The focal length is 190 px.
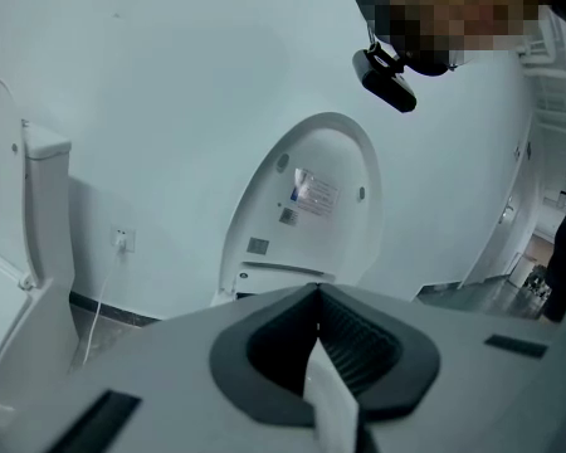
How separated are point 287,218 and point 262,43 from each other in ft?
1.557

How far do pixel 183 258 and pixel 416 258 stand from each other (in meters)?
1.130

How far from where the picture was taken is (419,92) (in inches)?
18.79

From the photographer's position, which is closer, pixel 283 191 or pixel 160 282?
pixel 283 191

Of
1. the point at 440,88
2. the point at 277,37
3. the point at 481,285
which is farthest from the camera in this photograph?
the point at 481,285

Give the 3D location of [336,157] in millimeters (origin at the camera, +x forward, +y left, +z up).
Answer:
(489, -147, 189)

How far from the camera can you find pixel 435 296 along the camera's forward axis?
133.5cm

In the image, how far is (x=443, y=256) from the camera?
1049 millimetres

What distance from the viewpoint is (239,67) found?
37.9 centimetres

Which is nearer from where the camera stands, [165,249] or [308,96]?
[308,96]

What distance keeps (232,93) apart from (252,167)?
0.208 metres

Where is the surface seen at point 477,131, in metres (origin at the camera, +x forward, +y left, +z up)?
(0.633, -1.068, 0.483)

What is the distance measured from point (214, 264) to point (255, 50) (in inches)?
26.02

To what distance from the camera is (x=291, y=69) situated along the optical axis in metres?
0.400

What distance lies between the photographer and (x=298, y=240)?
1.780 ft

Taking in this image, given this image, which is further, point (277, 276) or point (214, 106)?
point (277, 276)

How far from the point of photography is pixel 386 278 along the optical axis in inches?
36.10

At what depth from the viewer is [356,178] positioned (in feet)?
1.719

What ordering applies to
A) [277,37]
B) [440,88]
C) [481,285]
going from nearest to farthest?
[277,37] < [440,88] < [481,285]

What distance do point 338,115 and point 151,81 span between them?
50.0cm

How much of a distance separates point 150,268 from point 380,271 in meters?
0.964

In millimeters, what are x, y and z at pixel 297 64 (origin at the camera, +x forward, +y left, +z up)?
(395, -25, 429)

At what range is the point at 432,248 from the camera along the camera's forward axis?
0.944 metres
